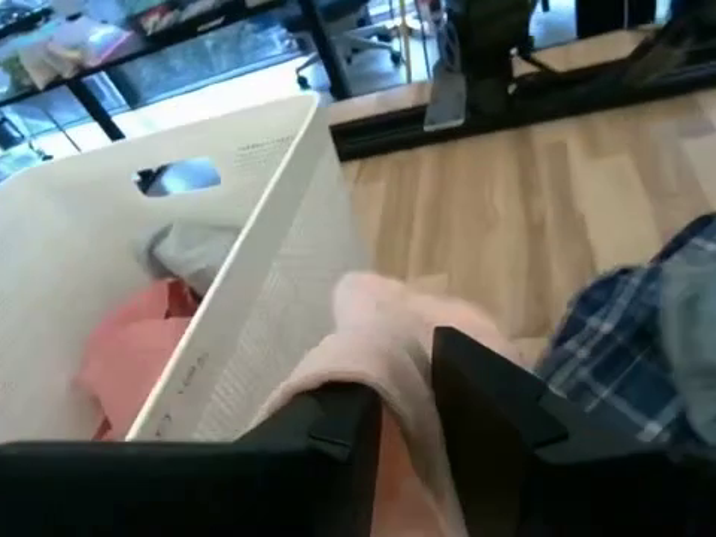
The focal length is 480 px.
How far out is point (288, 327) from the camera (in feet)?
0.79

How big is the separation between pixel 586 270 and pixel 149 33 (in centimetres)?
228.2

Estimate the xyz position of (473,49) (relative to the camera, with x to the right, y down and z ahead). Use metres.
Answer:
(0.123, -0.232, 0.514)

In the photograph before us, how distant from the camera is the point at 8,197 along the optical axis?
0.40m

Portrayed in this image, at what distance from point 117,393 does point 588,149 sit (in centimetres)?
49.0

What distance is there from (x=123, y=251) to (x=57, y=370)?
11.7 centimetres

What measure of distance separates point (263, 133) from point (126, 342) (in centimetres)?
17.7

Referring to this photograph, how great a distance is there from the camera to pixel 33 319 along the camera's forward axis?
0.40m

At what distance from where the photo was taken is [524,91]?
57.8cm

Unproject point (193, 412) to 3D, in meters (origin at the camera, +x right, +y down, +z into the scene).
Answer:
(-0.058, 0.051, 0.170)

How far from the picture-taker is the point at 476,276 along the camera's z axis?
17.20 inches

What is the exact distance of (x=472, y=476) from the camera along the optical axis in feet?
0.26

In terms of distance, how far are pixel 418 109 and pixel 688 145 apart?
31.0 cm

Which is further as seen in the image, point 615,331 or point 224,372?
point 615,331

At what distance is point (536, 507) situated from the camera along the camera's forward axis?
0.06m

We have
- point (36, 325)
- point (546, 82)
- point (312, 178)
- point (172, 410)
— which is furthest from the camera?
point (546, 82)

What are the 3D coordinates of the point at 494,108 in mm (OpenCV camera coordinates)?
(158, -186, 562)

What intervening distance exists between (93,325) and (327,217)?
29.1 centimetres

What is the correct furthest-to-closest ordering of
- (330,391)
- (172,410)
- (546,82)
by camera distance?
(546,82)
(172,410)
(330,391)

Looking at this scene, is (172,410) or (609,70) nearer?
(172,410)

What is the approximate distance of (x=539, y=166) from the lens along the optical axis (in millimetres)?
512

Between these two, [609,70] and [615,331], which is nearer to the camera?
[615,331]

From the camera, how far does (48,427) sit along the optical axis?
40.2cm
